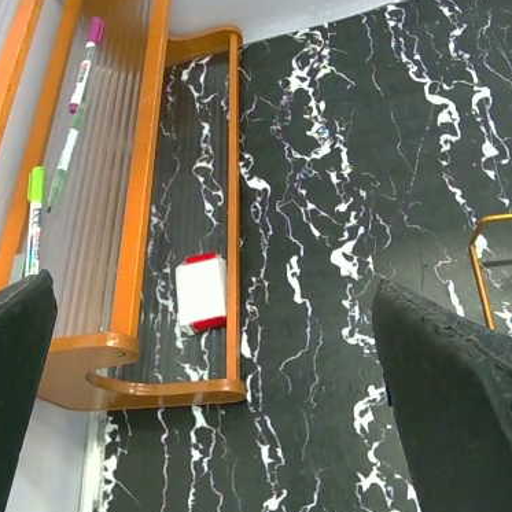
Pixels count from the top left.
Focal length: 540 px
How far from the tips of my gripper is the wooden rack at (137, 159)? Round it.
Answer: approximately 34 cm
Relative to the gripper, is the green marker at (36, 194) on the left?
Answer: yes
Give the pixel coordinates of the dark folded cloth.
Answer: not in this picture
